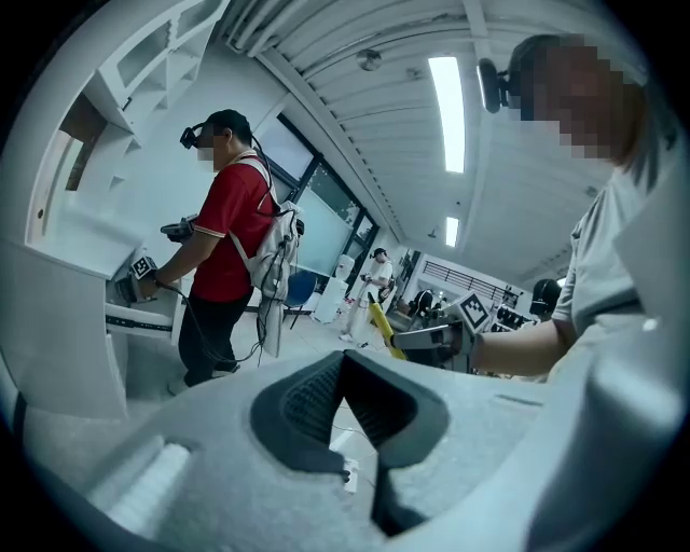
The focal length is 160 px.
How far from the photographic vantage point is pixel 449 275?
13.698ft

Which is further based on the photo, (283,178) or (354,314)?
(354,314)

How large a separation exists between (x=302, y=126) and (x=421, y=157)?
5.526 feet

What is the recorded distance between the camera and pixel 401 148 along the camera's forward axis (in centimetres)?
183.0

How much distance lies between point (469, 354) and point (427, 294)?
12.812ft

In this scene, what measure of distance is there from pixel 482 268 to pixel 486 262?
0.729 ft

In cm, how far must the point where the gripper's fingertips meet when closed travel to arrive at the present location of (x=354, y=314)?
259.6

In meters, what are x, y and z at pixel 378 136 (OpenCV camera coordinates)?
(0.473, -1.868, 1.787)

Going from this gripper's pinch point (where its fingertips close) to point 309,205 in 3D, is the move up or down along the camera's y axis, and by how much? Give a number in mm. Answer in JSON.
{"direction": "up", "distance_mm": 1170}

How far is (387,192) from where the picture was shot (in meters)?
3.057

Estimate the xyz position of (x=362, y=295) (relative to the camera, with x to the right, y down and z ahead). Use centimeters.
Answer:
(30.4, 35.5, 259.7)

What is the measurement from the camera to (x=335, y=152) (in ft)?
6.950

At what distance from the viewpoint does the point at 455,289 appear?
13.323 feet

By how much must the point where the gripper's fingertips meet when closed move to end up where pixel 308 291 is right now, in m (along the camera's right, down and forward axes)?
(-0.480, 0.184, 2.038)

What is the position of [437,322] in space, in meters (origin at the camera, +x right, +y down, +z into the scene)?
(0.176, 0.093, 0.276)

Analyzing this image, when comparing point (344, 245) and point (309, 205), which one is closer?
point (309, 205)

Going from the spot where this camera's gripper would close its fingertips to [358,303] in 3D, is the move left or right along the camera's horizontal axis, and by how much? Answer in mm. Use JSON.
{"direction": "right", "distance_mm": 228}

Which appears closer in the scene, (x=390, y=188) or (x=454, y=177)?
(x=454, y=177)

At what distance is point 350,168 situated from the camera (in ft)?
7.817

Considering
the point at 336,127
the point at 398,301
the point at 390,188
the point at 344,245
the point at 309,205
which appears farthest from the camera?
the point at 398,301

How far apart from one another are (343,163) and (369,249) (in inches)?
93.19

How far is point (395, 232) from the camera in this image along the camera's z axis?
4242 millimetres

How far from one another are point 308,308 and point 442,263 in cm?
386.2

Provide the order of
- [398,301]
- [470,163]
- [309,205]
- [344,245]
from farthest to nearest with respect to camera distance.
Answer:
[398,301] → [344,245] → [309,205] → [470,163]

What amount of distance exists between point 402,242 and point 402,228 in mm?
404

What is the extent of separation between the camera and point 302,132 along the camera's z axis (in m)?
1.841

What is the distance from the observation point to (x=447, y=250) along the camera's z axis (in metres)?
3.883
